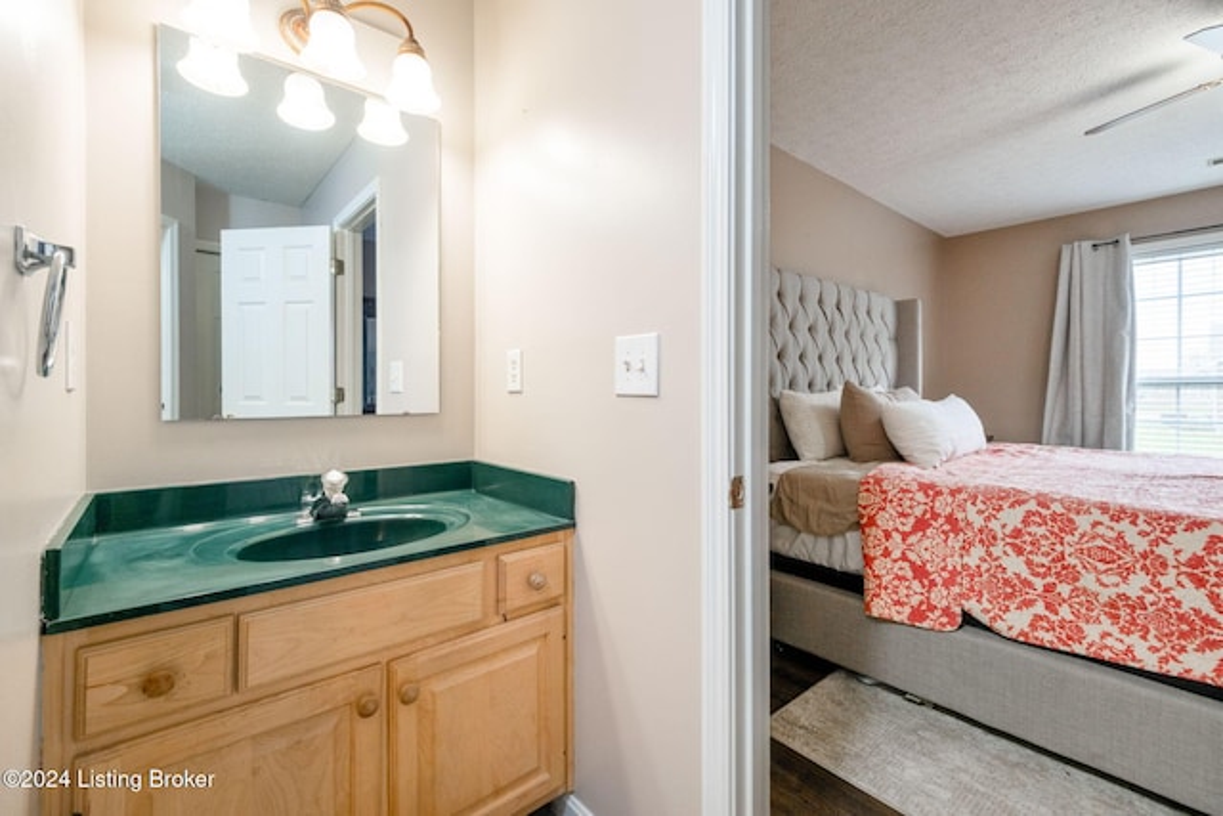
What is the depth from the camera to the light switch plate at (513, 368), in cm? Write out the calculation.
Edge pixels: (514, 348), (514, 393)
Physical span across the line of sight ≈ 13.3 cm
Span in pixels = 393 - 348 = 45 px
Focal length ≈ 510 px
Distance = focal length × physical span / span in pixels = 510 × 13.3 / 45 = 150.7 cm
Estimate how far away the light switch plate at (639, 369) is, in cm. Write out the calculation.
Edge pixels: (636, 334), (636, 397)
Physical span across the line of sight ≈ 13.5 cm
Span in pixels = 397 - 334 = 63 px
Distance = focal length × physical span / span in pixels = 510 × 13.5 / 63 = 109.3 cm
